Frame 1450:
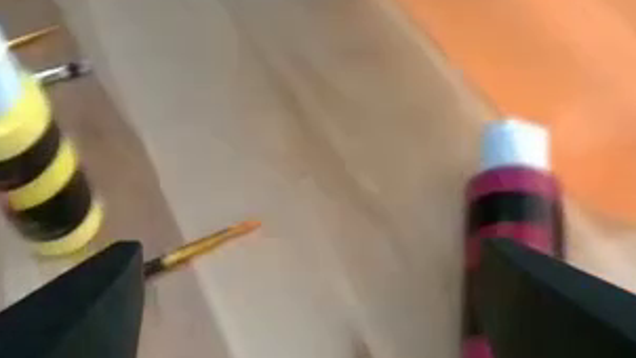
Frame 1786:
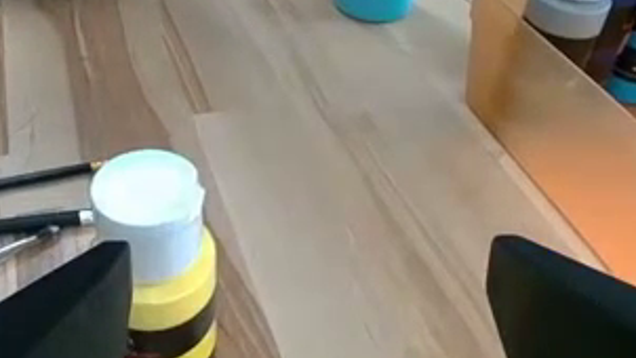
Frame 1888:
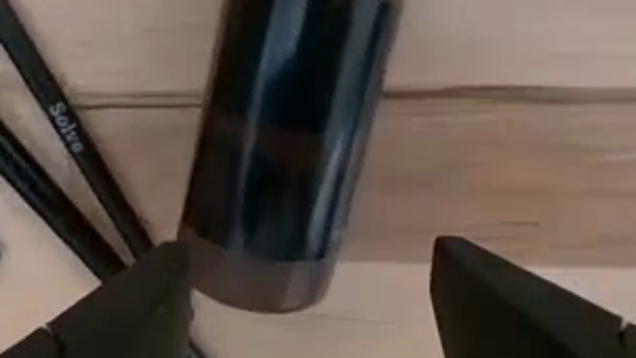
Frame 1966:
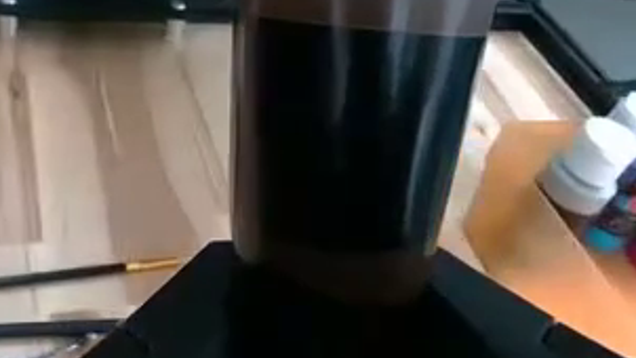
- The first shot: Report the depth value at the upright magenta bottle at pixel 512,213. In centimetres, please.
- 23.2 cm
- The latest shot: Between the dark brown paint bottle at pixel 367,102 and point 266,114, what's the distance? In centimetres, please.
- 1.3 cm
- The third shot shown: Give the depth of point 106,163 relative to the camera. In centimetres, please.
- 16.1 cm
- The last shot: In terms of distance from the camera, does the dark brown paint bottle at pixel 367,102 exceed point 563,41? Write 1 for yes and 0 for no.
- 0
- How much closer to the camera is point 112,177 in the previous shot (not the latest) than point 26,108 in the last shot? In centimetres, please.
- 20.9 cm
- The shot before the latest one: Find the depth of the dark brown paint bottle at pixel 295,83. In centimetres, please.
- 11.9 cm
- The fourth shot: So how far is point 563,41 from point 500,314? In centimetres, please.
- 53.8 cm
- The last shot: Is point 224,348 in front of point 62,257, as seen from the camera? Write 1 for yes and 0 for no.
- 1
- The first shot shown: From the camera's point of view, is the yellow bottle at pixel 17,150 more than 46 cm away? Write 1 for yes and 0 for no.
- 0
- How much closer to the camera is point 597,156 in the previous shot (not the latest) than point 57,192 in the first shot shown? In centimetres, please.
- 7.0 cm
